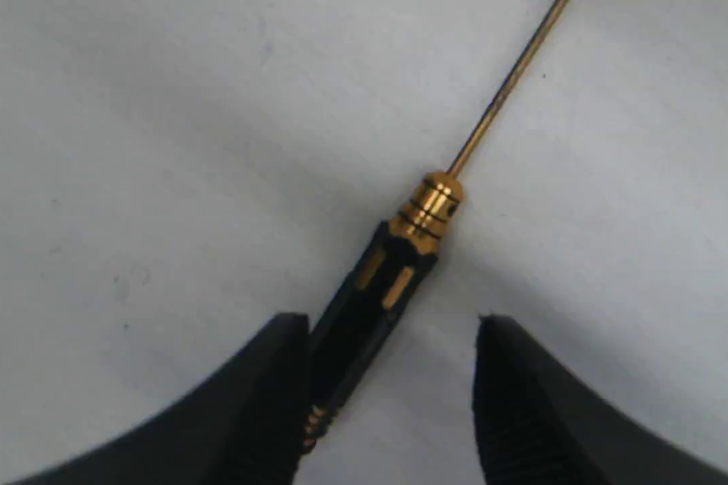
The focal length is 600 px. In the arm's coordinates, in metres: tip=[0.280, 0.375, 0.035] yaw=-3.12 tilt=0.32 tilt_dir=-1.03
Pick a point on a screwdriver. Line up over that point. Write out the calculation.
Screwdriver: pixel (379, 296)
Going straight down, the gripper lands at: (418, 302)
Offset right in the image ≈ -0.010 m
Offset up in the image ≈ 0.004 m
Image right, in the arm's axes = (cos(yaw), sin(yaw)) = (cos(-3.12), sin(-3.12)) = (-1.000, -0.022)
Image up, in the arm's axes = (-sin(yaw), cos(yaw)) = (0.022, -1.000)
Move = offset right × image right + offset up × image up = -0.010 × (-1.000, -0.022) + 0.004 × (0.022, -1.000) = (0.010, -0.004) m
Target = tip + move = (0.280, 0.375) + (0.010, -0.004) = (0.290, 0.371) m
Distance to move = √(0.010² + (-0.004)²) = 0.011 m
Lined up before moving (within 0.02 m)? 0.011 < 0.02, so yes
